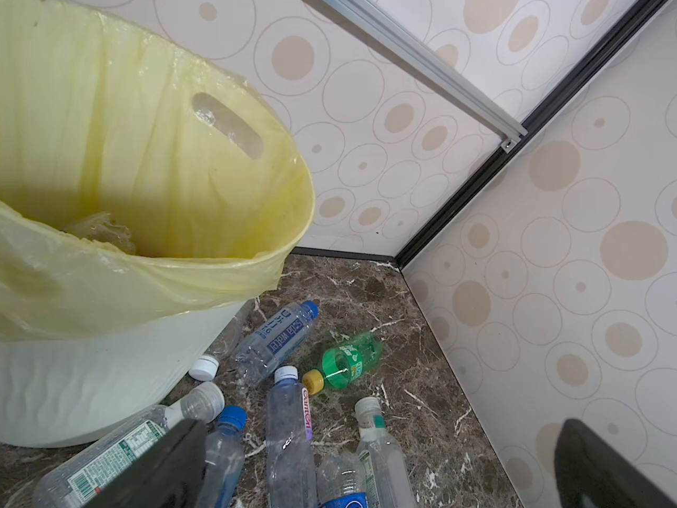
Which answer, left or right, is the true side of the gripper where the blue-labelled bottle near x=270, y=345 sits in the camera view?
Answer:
Left
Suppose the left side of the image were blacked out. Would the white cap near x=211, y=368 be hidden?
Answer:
Yes
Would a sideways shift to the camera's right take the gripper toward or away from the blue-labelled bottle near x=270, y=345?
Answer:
Away from
